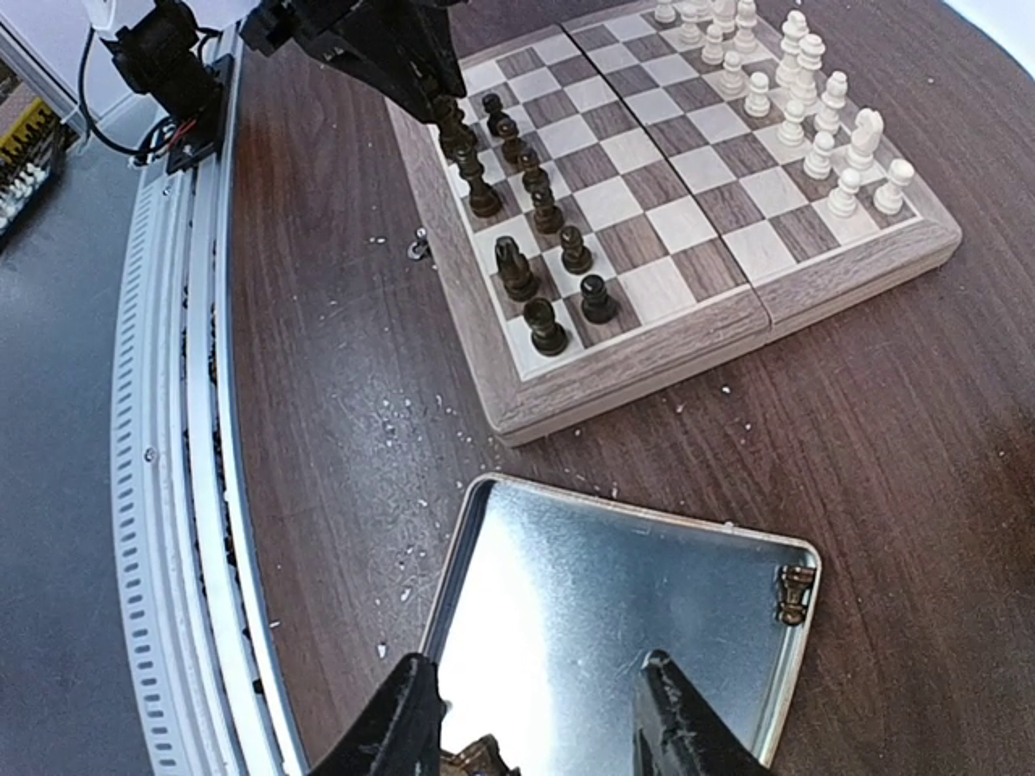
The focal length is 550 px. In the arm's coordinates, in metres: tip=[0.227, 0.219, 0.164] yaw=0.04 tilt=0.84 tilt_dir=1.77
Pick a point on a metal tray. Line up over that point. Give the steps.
Metal tray: at (566, 582)
Going straight down, the gripper lands at: (594, 637)
Offset right in the picture ~ -0.012 m
Offset up in the picture ~ 0.026 m
Picture right, in the arm's axes = (cos(yaw), sin(yaw)) = (cos(0.04), sin(0.04)) = (0.999, 0.040)
Picture up, in the arm's axes = (-sin(yaw), cos(yaw)) = (-0.040, 0.999)
Move = offset right * picture right + offset up * picture up = -0.012 * (0.999, 0.040) + 0.026 * (-0.040, 0.999) = (-0.013, 0.025) m
Goal = tip + move = (0.227, 0.219) + (-0.013, 0.025) = (0.214, 0.244) m
Length of the move = sqrt((-0.013)**2 + 0.025**2) = 0.028 m
Lined up to begin with (within 0.02 m)? 0.028 >= 0.02, so no
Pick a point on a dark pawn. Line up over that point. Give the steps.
Dark pawn: at (547, 332)
Going straight down, the gripper lands at: (594, 637)
Offset right in the picture ~ -0.011 m
Offset up in the picture ~ 0.131 m
Picture right, in the arm's axes = (cos(yaw), sin(yaw)) = (cos(0.04), sin(0.04)) = (0.999, 0.040)
Picture up, in the arm's axes = (-sin(yaw), cos(yaw)) = (-0.040, 0.999)
Move = offset right * picture right + offset up * picture up = -0.011 * (0.999, 0.040) + 0.131 * (-0.040, 0.999) = (-0.016, 0.130) m
Goal = tip + move = (0.227, 0.219) + (-0.016, 0.130) = (0.211, 0.349) m
Length of the move = sqrt((-0.016)**2 + 0.130**2) = 0.131 m
Lined up to begin with (within 0.02 m)? 0.131 >= 0.02, so no
